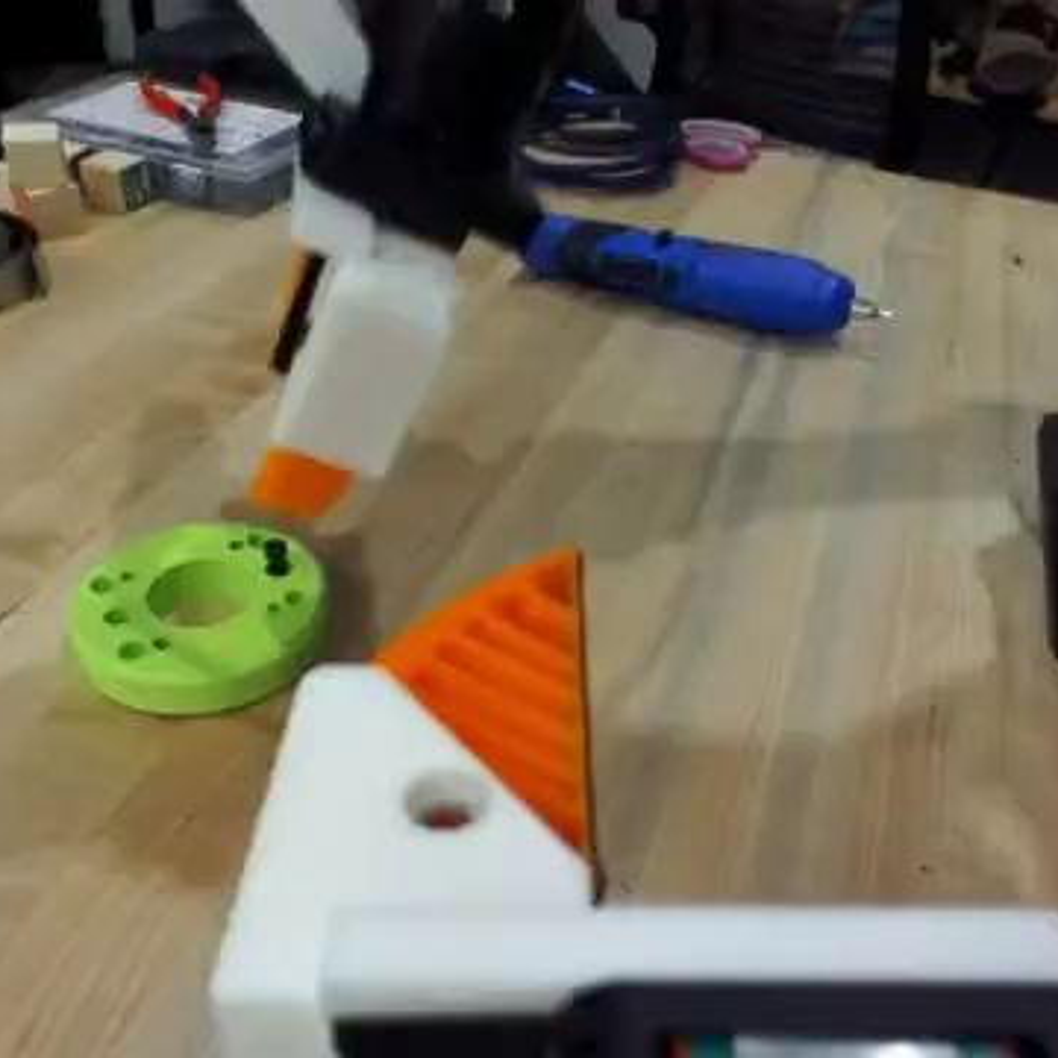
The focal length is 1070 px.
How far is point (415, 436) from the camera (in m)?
0.513
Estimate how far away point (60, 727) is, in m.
0.354
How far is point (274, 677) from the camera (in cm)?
36.8
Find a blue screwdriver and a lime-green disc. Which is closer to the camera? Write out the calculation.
Blue screwdriver: pixel (768, 292), depth ≈ 60.5 cm
Lime-green disc: pixel (201, 603), depth ≈ 40.1 cm
Compare the depths: 40.1 < 60.5
Closer to the camera: lime-green disc
